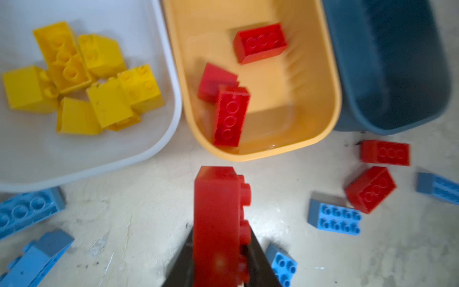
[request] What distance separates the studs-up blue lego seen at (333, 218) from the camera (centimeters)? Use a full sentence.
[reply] The distance from the camera to the studs-up blue lego seen at (333, 218) is 20.9 cm.
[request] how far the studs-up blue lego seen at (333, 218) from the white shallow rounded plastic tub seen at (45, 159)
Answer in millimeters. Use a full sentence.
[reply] Between the studs-up blue lego seen at (333, 218) and the white shallow rounded plastic tub seen at (45, 159), the distance is 346 mm.
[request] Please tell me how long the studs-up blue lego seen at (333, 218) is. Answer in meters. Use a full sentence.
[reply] Judging from the image, the studs-up blue lego seen at (333, 218) is about 0.067 m long.
